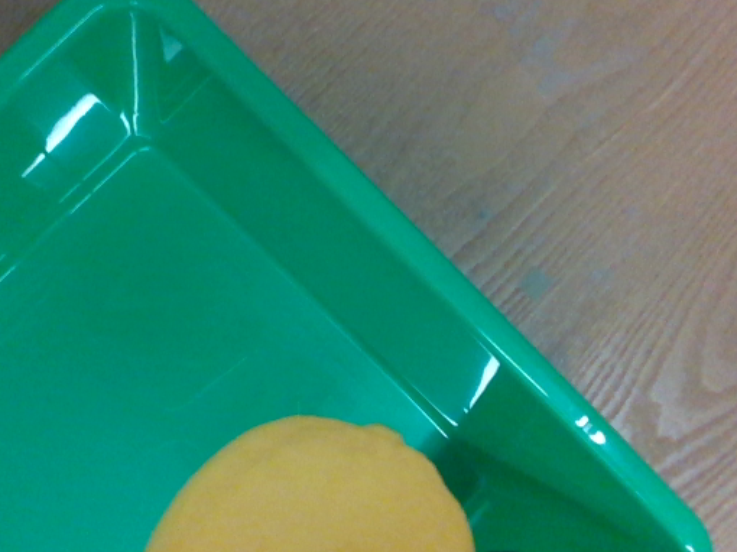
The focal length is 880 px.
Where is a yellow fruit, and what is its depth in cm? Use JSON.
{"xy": [317, 513], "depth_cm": 12.0}
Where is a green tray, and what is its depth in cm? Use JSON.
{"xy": [120, 265], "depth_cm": 39.9}
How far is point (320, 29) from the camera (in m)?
0.41
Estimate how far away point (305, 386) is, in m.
0.42
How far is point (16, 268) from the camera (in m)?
0.39
